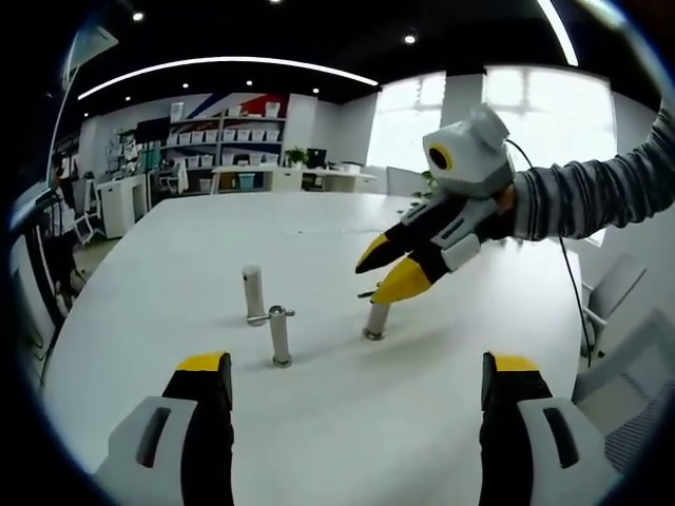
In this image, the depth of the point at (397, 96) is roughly 3.33 meters.
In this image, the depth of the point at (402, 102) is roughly 3.25 meters.
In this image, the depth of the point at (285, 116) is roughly 4.38 meters.
